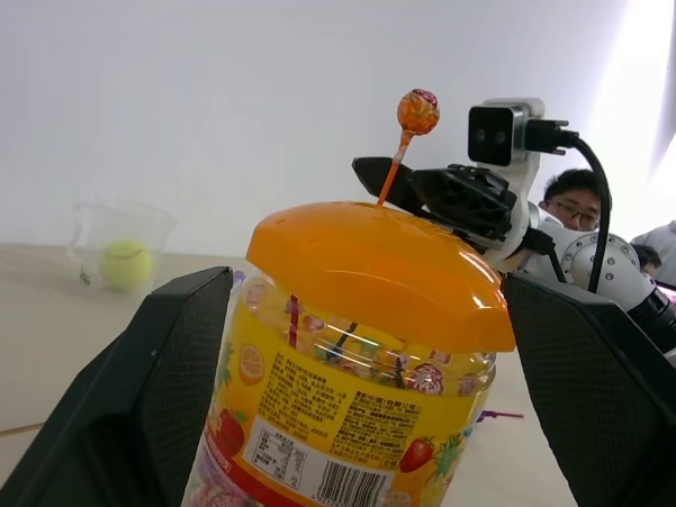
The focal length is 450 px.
Straight-line distance, the surface at (297, 344) to the surface at (434, 485): 0.079 meters.
The extra depth of the surface at (109, 282) over the surface at (297, 344) is 0.342 meters.
Relative to the camera, the surface at (434, 485) sits at a depth of 0.170 meters.
Between the surface at (315, 504) and the surface at (109, 282), the distance is 0.428 meters.
The depth of the surface at (315, 504) is 0.156 meters.
The surface at (243, 426) has a depth from the camera of 0.166 meters.
